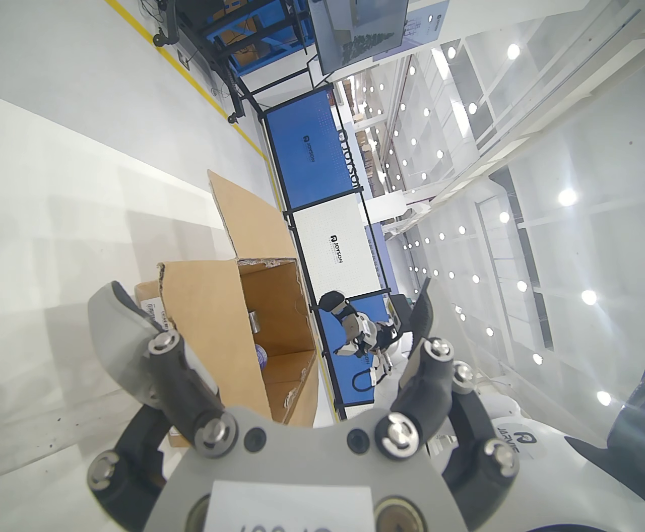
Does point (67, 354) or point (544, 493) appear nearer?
point (67, 354)

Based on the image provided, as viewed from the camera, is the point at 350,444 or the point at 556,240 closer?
the point at 350,444

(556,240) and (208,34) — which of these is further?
(556,240)

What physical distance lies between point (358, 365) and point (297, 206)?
2.388m

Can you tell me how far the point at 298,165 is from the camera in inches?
132.34

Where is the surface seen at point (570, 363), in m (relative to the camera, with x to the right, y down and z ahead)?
(4.348, 1.542, 3.649)

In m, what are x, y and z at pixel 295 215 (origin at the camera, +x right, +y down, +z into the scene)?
(-0.179, -0.779, 3.421)

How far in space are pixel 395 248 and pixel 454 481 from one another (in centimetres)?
692.1

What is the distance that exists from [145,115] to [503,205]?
5.452 metres

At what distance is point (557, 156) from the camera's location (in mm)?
3196

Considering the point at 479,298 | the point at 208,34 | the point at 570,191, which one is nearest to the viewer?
the point at 208,34

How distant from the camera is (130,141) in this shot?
1.145 meters

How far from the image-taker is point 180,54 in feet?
5.947

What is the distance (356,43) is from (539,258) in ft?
14.289

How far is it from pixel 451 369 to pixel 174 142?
1869mm

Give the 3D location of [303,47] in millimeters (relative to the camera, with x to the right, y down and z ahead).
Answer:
(-47, -2320, 2391)

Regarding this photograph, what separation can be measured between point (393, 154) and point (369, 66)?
12.072 ft

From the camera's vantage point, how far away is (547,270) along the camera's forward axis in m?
3.781

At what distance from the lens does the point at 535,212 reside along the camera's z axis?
148.44 inches

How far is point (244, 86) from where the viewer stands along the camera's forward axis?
2.850 meters

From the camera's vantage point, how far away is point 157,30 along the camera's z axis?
62.09 inches

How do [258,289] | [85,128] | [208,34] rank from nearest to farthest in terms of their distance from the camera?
[258,289] < [85,128] < [208,34]

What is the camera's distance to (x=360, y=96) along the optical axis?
564.5 cm
